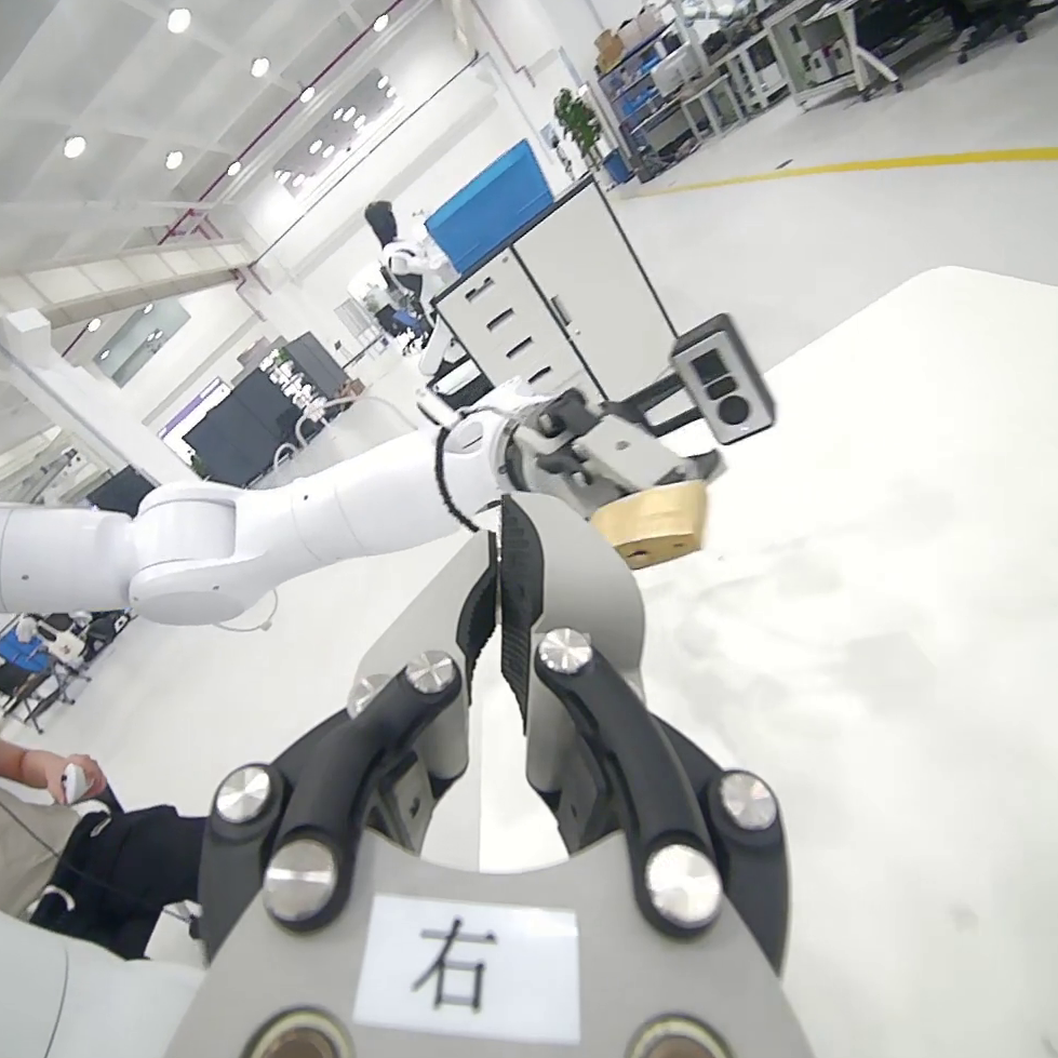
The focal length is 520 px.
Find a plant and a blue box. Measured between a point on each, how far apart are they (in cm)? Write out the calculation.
Plant: at (578, 117), depth ≈ 530.3 cm
Blue box: at (510, 192), depth ≈ 179.7 cm
Offset in the image plane ≈ 338.1 cm
Depth offset = 530.3 − 179.7 = 350.6 cm
Total distance = √(offset in the image plane² + depth offset²) = √(338.1² + 350.6²) = 487.1 cm
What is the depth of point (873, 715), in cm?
27.1
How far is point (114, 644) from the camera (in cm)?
593.6
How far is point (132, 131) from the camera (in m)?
4.23
